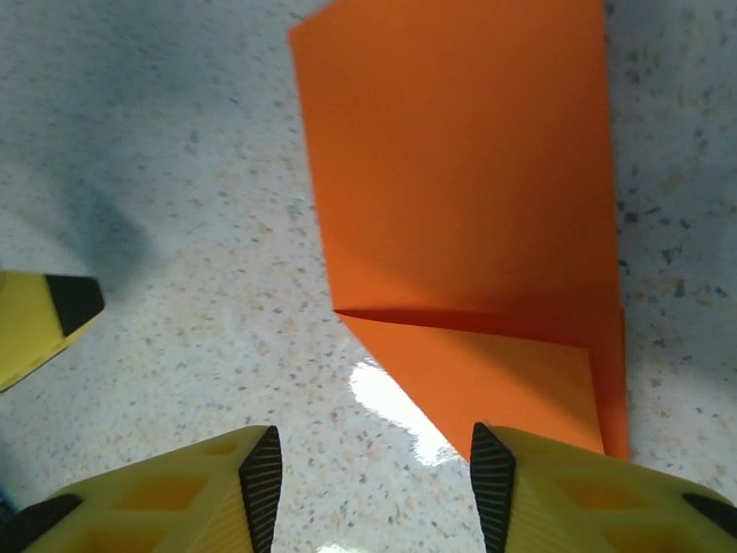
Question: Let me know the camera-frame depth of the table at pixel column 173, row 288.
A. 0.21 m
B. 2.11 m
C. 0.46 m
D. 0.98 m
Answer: A

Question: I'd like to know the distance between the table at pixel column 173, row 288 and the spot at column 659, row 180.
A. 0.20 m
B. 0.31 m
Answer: A

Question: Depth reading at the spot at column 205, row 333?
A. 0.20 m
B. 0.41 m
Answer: A

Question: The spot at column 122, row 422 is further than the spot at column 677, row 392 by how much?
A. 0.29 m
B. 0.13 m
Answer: B

